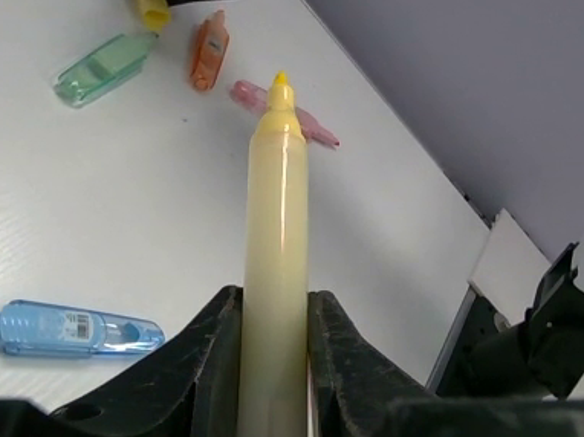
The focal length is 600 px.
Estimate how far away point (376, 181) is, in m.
0.589
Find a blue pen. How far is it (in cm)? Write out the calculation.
Pixel: (26, 329)
Edge pixels: (42, 304), (42, 356)
Apparent size = 356 − 304 = 52 px
Physical size ≈ 2.5 cm
Depth = focal length × physical size / apparent size = 600 × 2.5 / 52 = 28.8 cm
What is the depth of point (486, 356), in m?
0.497
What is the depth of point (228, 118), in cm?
48.4
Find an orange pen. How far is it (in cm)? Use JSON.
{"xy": [210, 46], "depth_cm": 49.5}
